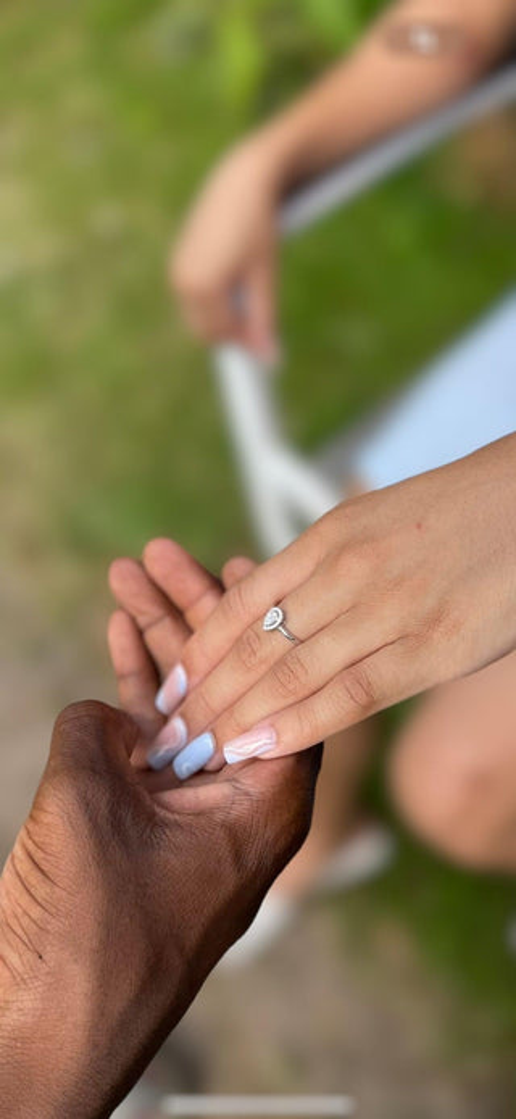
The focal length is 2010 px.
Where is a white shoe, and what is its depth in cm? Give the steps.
Pixel: (328, 881)
Endpoints: (220, 965), (391, 834)
Size in pixels = √((391 − 220)² + (965 − 834)²) = 215 px
Physical size ≈ 21.0 cm
Distance = focal length × physical size ÷ size in pixels = 2010 × 21.0 ÷ 215 = 196.3 cm
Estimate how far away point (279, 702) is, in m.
1.333
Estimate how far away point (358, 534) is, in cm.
134.2
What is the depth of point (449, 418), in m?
1.658
